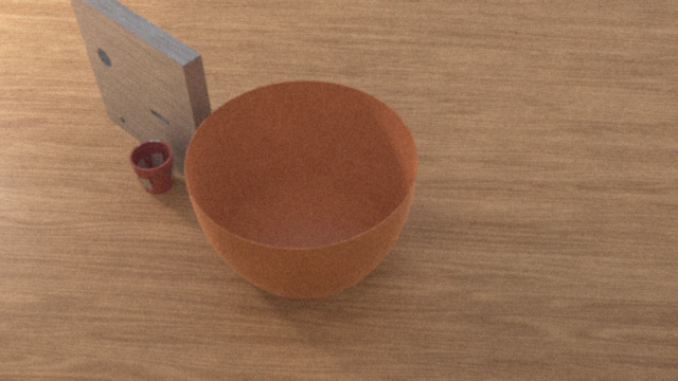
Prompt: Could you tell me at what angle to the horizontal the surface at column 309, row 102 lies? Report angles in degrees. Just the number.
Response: 86

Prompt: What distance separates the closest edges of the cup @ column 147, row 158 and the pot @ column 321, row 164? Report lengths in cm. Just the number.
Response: 6.5

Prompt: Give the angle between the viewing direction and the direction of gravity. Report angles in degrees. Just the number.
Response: 41

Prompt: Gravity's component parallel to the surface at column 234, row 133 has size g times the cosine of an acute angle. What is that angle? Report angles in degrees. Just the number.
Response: 8

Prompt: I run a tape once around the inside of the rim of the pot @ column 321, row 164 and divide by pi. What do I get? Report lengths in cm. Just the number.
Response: 24.7

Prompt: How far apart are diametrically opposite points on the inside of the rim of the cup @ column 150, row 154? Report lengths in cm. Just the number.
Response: 4.7

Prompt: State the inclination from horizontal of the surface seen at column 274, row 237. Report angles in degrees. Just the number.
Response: 0

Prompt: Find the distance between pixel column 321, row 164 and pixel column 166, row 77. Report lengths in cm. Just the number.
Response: 22.9

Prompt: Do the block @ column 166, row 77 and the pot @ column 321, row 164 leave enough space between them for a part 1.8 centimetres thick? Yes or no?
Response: No.

